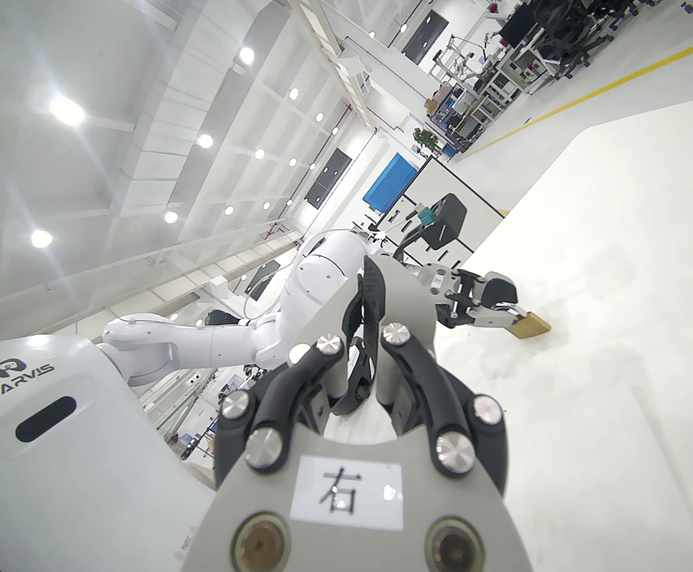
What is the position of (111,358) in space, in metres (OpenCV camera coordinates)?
(-0.430, 0.149, 0.430)

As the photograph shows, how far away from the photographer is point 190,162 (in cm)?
377.9

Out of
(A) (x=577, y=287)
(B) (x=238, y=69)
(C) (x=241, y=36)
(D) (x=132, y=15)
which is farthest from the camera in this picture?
(B) (x=238, y=69)

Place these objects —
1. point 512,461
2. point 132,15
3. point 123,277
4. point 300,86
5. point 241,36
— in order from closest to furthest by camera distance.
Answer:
point 512,461 → point 132,15 → point 241,36 → point 123,277 → point 300,86

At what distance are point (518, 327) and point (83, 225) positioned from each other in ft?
14.88

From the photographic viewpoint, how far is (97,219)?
3.10m

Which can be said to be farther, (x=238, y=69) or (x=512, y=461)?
(x=238, y=69)

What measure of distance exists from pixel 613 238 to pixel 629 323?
0.415 feet

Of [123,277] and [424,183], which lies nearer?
[424,183]

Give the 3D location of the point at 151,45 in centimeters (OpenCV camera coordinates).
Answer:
(-217.2, -247.8, 249.4)

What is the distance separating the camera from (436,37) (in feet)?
17.70

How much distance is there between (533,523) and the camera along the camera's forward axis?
0.19 m

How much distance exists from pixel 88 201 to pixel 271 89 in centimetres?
312.7

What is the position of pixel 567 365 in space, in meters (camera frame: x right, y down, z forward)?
(0.215, 0.091, 0.252)

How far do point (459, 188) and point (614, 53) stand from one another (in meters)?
2.56

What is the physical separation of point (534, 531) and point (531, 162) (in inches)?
126.00

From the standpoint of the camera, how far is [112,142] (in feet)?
9.17

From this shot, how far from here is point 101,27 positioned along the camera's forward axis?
203.3cm

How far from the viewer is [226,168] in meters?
4.42

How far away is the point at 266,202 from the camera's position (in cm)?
603.6

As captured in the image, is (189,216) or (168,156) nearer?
(168,156)

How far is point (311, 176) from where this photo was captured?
243.50 inches

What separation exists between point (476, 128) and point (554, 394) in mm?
6443
